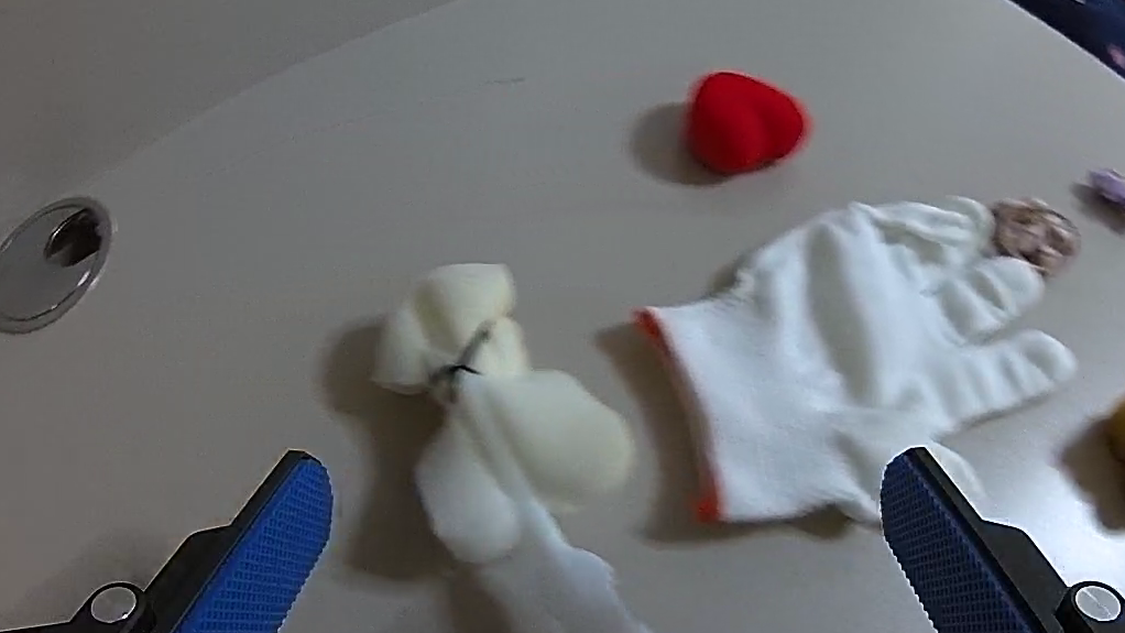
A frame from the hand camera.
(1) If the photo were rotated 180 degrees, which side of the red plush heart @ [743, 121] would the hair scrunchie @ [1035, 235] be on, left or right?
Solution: left
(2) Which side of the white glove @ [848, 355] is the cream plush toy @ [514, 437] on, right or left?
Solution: left
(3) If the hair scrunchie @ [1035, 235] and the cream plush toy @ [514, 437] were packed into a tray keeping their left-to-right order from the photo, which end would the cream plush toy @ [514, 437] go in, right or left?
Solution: left
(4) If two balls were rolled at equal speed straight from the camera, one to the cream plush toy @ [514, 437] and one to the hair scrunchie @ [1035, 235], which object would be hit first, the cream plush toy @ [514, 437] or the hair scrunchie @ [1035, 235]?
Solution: the cream plush toy
